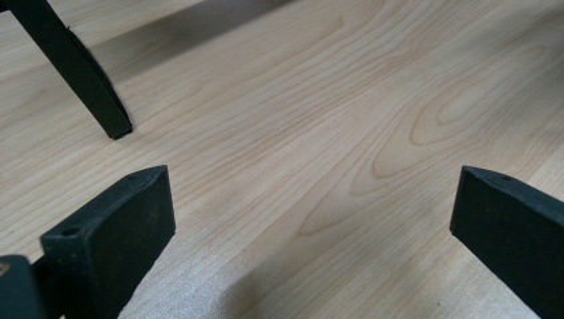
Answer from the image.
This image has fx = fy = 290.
Quick one: depth of the black shelf leg in millimetres? Answer in JSON.
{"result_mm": 232}
What's the z-distance of the point at 270,281 from the camera in millimetres? Answer in JSON.
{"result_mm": 186}
